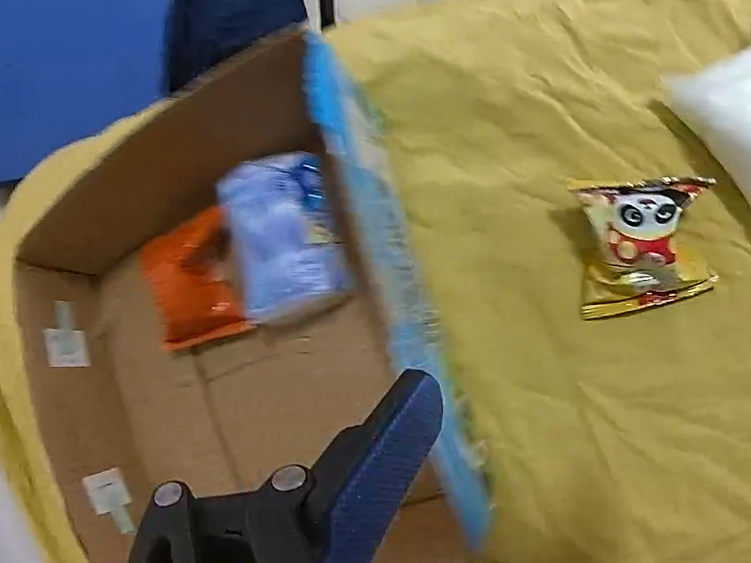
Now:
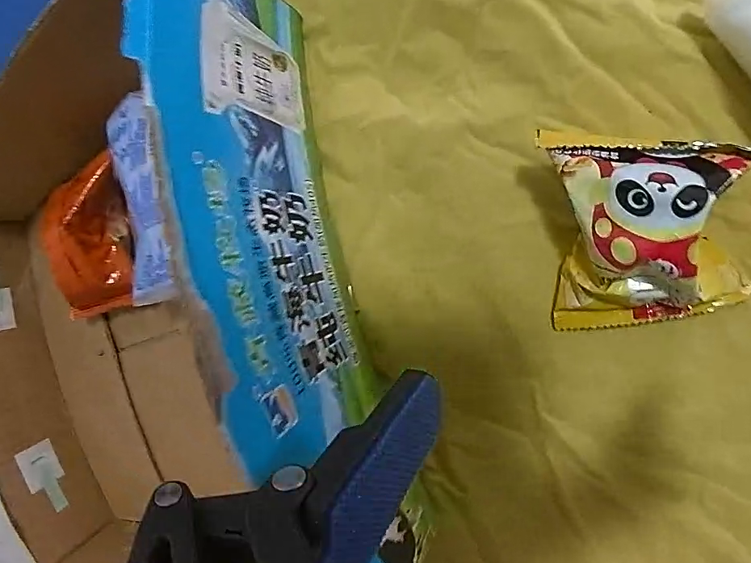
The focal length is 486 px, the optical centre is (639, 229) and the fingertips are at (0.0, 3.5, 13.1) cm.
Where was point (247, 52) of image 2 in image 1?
[366, 135]
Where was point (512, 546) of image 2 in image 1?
[565, 499]
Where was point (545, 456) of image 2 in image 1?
[585, 419]
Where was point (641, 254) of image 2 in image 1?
[639, 251]
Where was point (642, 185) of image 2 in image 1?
[635, 207]
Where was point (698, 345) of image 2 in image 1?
[686, 323]
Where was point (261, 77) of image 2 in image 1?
[374, 153]
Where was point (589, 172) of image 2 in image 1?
[600, 202]
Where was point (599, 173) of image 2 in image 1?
[607, 201]
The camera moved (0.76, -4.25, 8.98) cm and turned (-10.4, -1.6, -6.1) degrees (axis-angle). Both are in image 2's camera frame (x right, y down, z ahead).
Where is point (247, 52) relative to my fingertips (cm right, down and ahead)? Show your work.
In image 1: (366, 135)
Lens distortion: too large to triangulate
Depth by eye ≈ 12.2 cm
Right of the camera ≈ -13.9 cm
Down from the camera ≈ -6.3 cm
From the fingertips = (right, down, depth) − fingertips = (-13.9, -6.3, 12.2) − (0.0, 3.5, 13.1) = (-13.9, -9.8, -0.9) cm
Between the fingers? no
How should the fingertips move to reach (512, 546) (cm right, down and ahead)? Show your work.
In image 1: (565, 499)
Lens distortion: too large to triangulate
Depth by eye ≈ 18.8 cm
Right of the camera ≈ -6.0 cm
Down from the camera ≈ 15.0 cm
From the fingertips = (right, down, depth) − fingertips = (-6.0, 15.0, 18.8) − (0.0, 3.5, 13.1) = (-6.0, 11.5, 5.7) cm
Between the fingers? no
